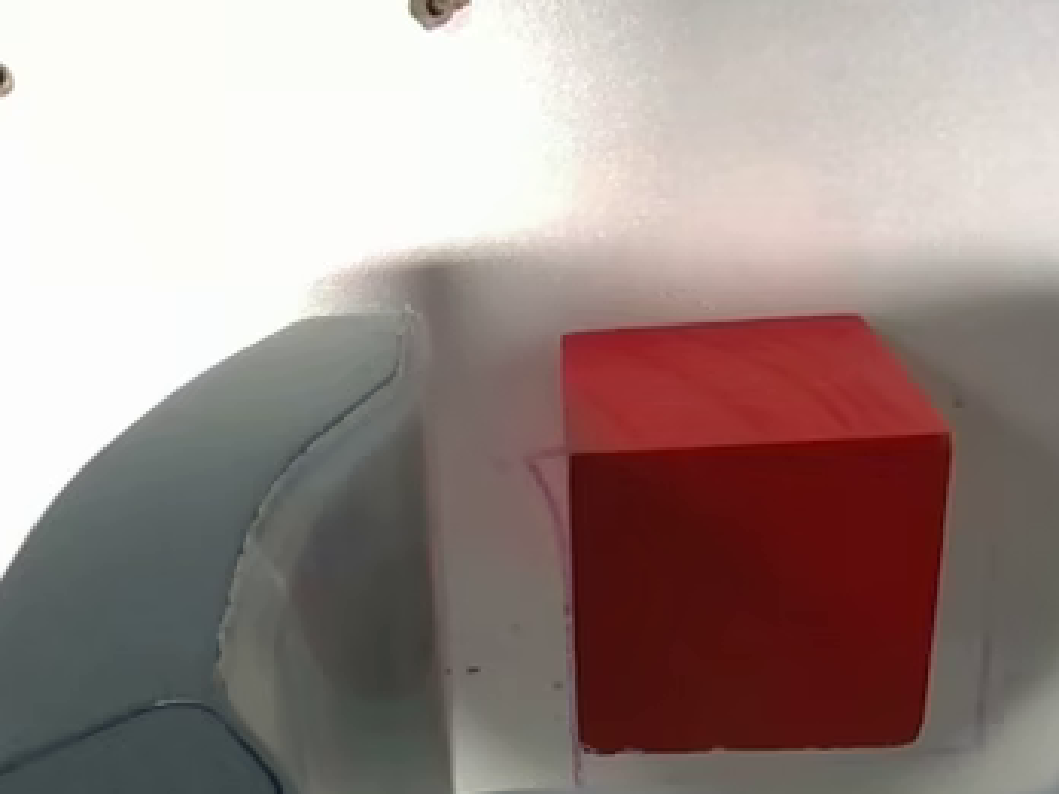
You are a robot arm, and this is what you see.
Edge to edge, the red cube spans 1.6 in.
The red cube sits 5.1 in from the camera.
